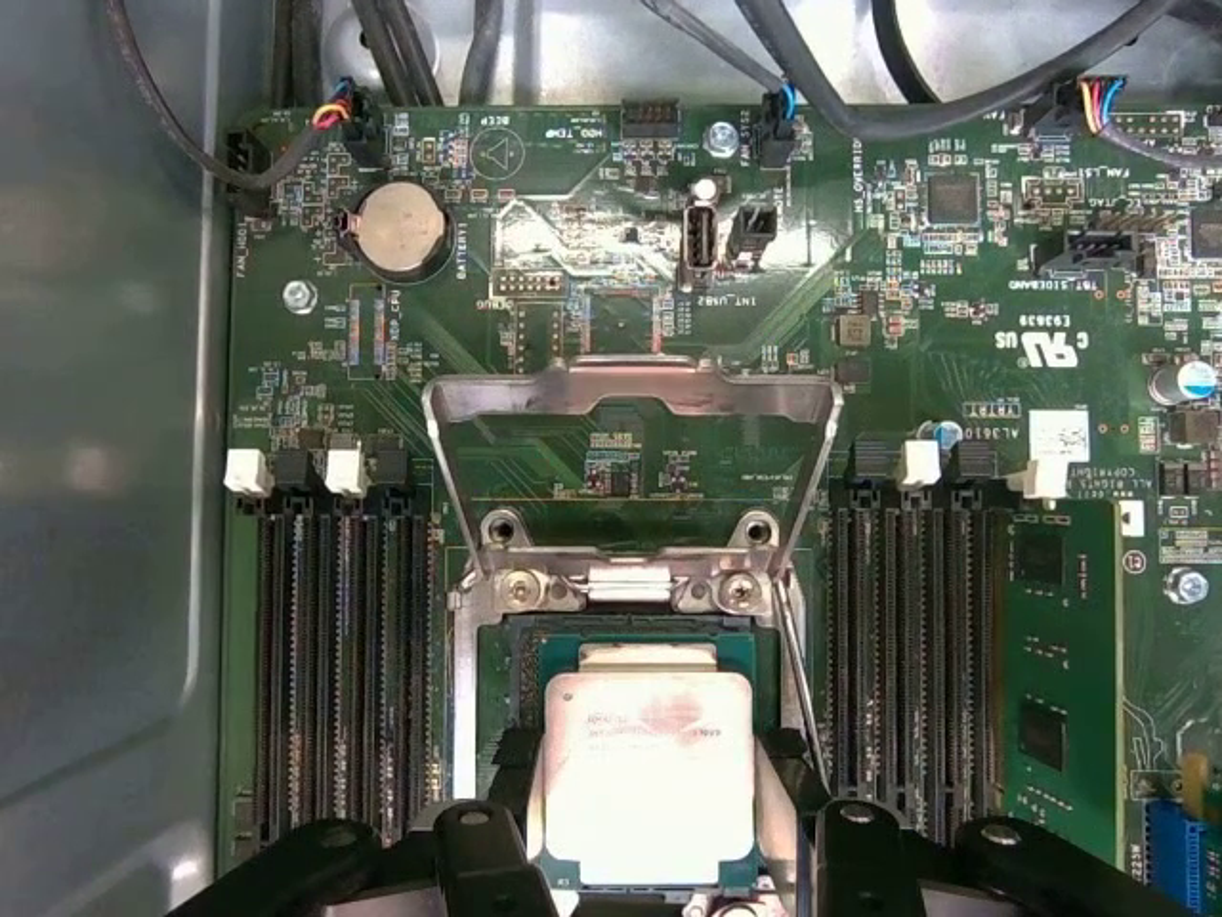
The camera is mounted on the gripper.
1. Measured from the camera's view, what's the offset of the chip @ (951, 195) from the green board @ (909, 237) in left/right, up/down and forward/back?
Right by 0.4 inches; up by 0.4 inches; back by 0.0 inches.
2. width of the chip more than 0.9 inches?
No.
